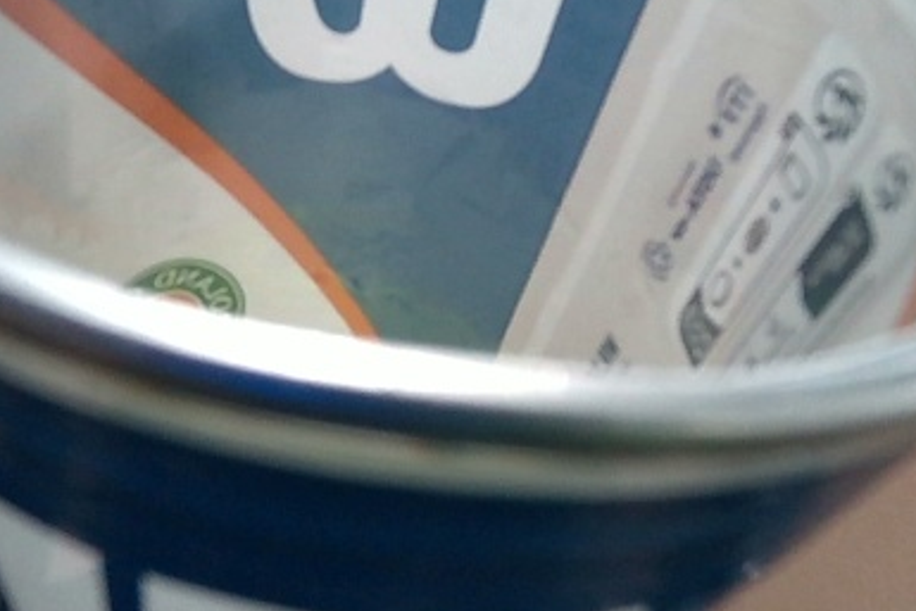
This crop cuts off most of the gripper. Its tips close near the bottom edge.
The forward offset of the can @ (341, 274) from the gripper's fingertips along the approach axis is 3.5 centimeters.
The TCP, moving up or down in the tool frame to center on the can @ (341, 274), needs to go 5.6 centimeters up.
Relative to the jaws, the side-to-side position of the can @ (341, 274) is 0.4 centimeters to the right.
